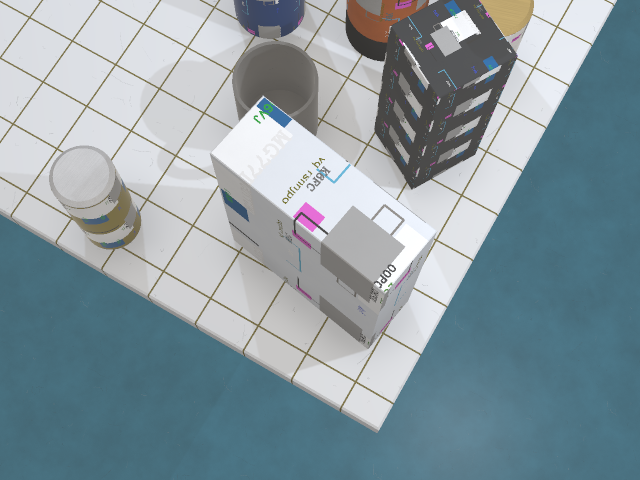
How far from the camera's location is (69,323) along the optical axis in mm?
1643

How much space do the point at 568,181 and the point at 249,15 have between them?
925 mm

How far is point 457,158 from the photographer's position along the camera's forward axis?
3.035 feet

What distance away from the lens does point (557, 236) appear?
5.539ft

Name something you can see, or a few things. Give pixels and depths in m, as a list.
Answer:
- can [95,196]: 0.795 m

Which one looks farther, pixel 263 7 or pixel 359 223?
pixel 263 7

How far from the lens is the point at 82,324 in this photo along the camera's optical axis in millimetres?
1643

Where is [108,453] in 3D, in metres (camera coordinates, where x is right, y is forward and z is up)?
(-0.335, 1.586, -0.338)

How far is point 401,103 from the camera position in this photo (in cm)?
82.8

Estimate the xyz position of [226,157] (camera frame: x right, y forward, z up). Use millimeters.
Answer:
(-66, 708, 58)

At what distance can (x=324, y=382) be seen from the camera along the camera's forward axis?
88.9 centimetres

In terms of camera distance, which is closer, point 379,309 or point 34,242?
point 379,309

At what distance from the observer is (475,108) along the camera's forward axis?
812mm

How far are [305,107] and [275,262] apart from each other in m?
0.136

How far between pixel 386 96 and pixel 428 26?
0.113 meters

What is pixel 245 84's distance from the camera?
2.991 feet

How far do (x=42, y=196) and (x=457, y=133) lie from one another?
1.273 feet

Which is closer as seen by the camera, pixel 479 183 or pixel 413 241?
pixel 413 241
